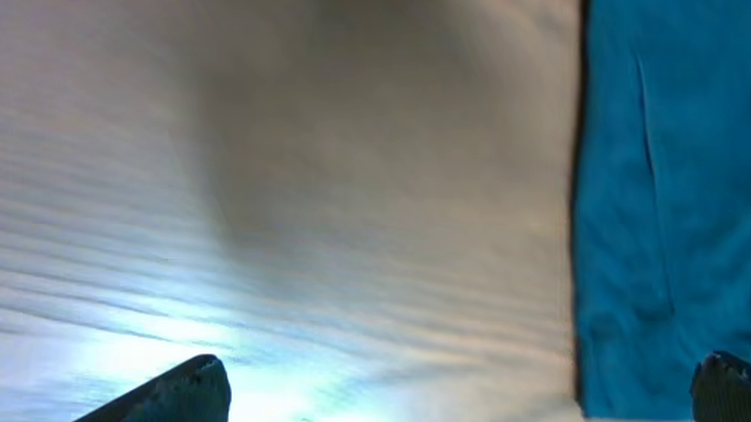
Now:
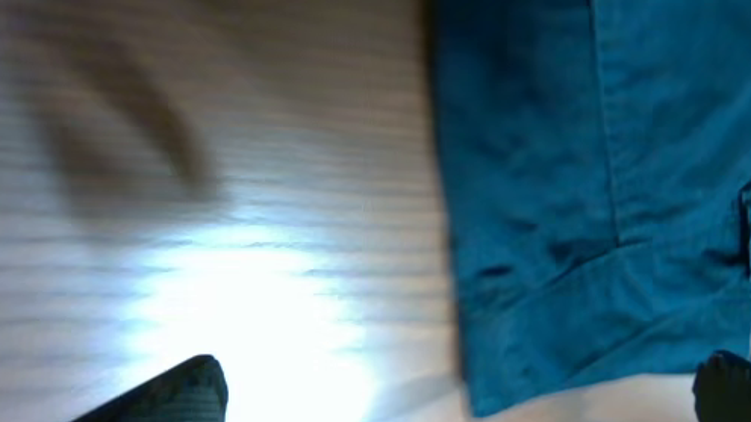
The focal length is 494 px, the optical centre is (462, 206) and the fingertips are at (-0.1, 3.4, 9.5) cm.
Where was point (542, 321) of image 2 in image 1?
[631, 355]
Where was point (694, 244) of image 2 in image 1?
[725, 322]
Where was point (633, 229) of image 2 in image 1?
[683, 305]
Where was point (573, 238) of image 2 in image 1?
[648, 306]
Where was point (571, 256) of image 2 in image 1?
[647, 317]
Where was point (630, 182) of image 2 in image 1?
[679, 275]
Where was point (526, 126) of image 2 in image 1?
[620, 234]
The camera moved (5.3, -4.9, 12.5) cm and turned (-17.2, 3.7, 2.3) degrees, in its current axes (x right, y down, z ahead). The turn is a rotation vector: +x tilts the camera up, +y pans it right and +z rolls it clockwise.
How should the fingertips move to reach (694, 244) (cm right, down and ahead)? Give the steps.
Match in image 1: (725, 322)
Lens distortion: small
Without the rotation = (725, 322) rotated by (17.2, -3.7, -2.3) degrees = (682, 161)
Shift in y = 161 - 244 = -83 px
Pixels from centre = 161 - 206 = -45 px
Depth = (focal length * move down - pixels from centre * move ahead) / shift = (494 * (-4.9) - (-45) * 12.5) / (-83) = (-2420.6 - (-562.5)) / (-83) = -1858.1 / (-83) = 22.4 cm
Right of the camera = (x - centre x) * depth / focal length = (694 - 462) * 22.4 / 494 = 10.5 cm
Down from the camera = (y - centre y) * depth / focal length = (244 - 206) * 22.4 / 494 = 1.7 cm
From the fingertips = (right, down, depth) - fingertips = (10.5, 1.7, 22.4) - (-0.1, 3.4, 9.5) = (10.6, -1.7, 12.9) cm
Would closing now pinch that exact spot? no
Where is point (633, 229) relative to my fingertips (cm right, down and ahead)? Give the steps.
Match in image 1: (683, 305)
Lens distortion: small
Without the rotation = (683, 305) rotated by (17.2, -3.7, -2.3) degrees = (644, 147)
Shift in y = 147 - 229 = -82 px
Pixels from centre = 147 - 206 = -59 px
Depth = (focal length * move down - pixels from centre * move ahead) / shift = (494 * (-4.9) - (-59) * 12.5) / (-82) = (-2420.6 - (-737.5)) / (-82) = -1683.1 / (-82) = 20.5 cm
Right of the camera = (x - centre x) * depth / focal length = (633 - 462) * 20.5 / 494 = 7.1 cm
Down from the camera = (y - centre y) * depth / focal length = (229 - 206) * 20.5 / 494 = 1.0 cm
From the fingertips = (right, down, depth) - fingertips = (7.1, 1.0, 20.5) - (-0.1, 3.4, 9.5) = (7.2, -2.4, 11.0) cm
Would closing now pinch that exact spot? no
